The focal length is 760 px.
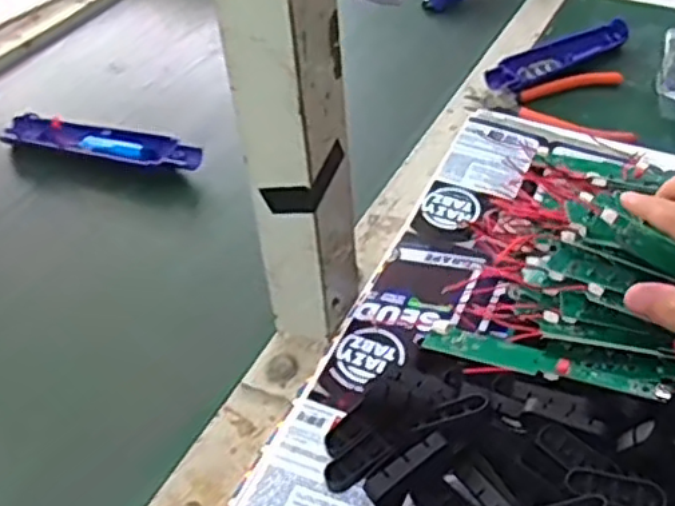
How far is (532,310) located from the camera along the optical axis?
1.452ft

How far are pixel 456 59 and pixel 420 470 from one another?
47.3 centimetres

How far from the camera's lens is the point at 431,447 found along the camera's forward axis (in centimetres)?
38.9

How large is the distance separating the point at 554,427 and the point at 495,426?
3.2 centimetres

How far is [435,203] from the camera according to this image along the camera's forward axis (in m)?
0.558

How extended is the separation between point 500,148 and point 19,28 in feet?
1.659

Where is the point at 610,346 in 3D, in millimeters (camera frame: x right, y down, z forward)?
(156, 54, 418)

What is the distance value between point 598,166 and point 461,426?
10.30 inches

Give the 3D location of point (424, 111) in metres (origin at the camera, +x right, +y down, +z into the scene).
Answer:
(0.082, -0.133, 0.706)

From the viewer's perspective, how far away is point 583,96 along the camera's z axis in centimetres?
67.3

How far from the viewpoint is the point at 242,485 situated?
417 mm

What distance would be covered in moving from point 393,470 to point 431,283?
0.493 feet

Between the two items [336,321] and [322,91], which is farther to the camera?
[336,321]

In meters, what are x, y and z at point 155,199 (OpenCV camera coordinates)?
(-0.143, -0.044, 0.650)

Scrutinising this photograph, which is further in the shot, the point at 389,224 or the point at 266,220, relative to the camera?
the point at 389,224

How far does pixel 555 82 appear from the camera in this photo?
670 millimetres

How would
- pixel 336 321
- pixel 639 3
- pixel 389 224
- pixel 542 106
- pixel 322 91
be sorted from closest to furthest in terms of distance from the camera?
1. pixel 322 91
2. pixel 336 321
3. pixel 389 224
4. pixel 542 106
5. pixel 639 3

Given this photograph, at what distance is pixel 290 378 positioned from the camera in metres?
0.472

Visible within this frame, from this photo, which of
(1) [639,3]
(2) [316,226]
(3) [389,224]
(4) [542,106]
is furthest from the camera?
(1) [639,3]

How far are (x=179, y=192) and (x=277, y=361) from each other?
21.8 centimetres

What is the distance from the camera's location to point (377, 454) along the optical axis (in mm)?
412

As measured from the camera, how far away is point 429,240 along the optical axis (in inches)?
20.88

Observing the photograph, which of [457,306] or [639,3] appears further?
[639,3]
